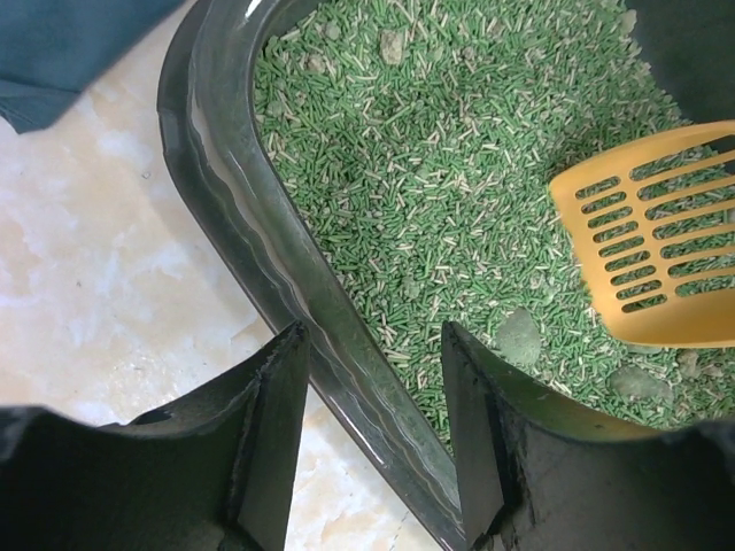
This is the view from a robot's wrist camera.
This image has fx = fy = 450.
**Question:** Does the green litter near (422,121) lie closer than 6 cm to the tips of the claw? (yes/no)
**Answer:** no

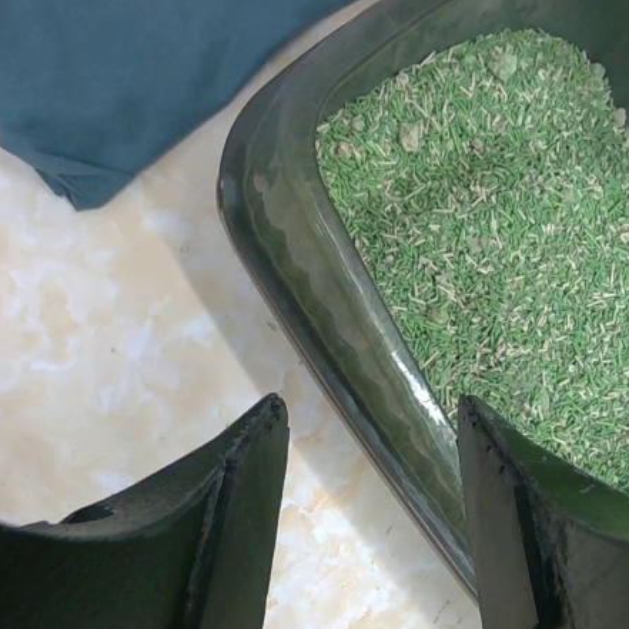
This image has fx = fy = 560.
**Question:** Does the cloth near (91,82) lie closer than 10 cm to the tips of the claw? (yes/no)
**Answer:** no

